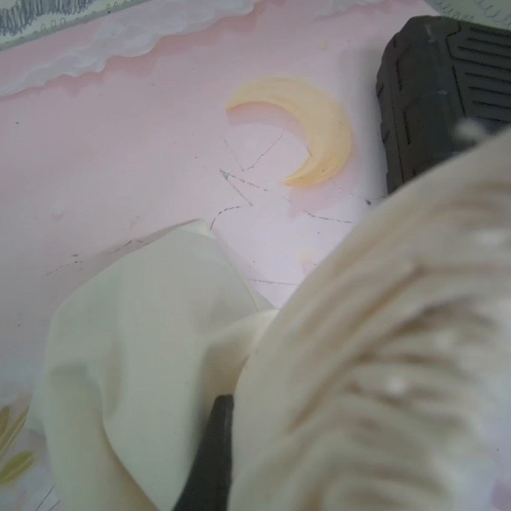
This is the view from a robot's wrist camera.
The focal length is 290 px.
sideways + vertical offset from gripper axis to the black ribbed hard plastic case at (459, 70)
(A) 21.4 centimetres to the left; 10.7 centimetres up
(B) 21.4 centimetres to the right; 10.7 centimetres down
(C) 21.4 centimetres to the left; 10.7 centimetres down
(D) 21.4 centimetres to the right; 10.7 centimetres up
(D)
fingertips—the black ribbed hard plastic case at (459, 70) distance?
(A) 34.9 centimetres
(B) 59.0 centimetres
(A)
